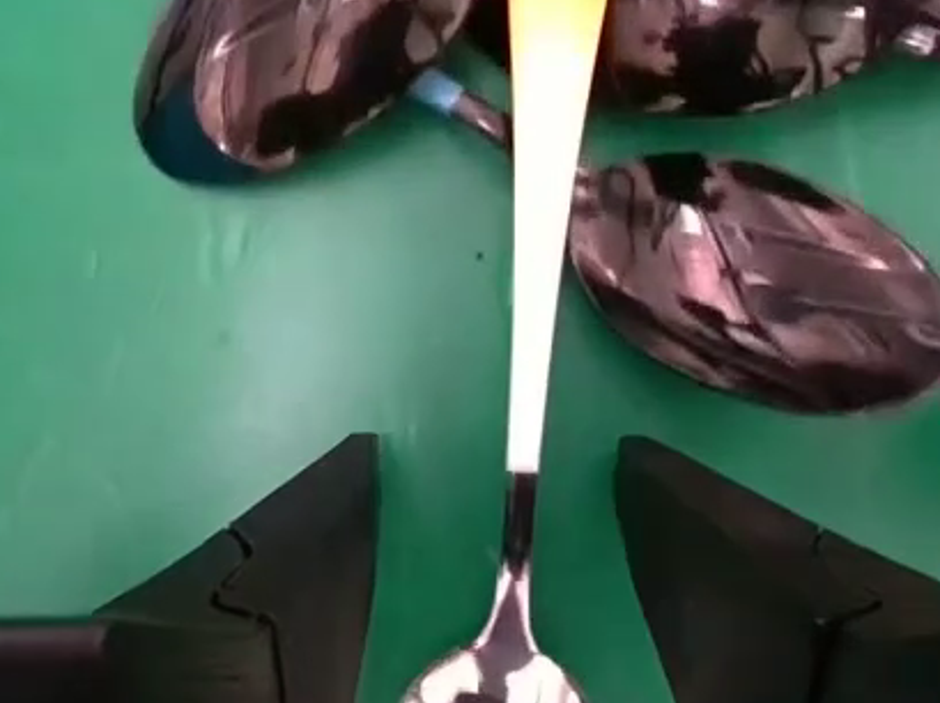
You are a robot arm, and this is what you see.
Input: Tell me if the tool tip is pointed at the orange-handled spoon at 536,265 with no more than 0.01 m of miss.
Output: no
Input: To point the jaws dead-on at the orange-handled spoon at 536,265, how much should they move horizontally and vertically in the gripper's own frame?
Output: 0.5 cm right, 2.9 cm up
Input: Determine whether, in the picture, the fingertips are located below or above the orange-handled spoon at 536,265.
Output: below
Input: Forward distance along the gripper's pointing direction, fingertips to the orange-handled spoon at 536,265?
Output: approximately 0.6 cm
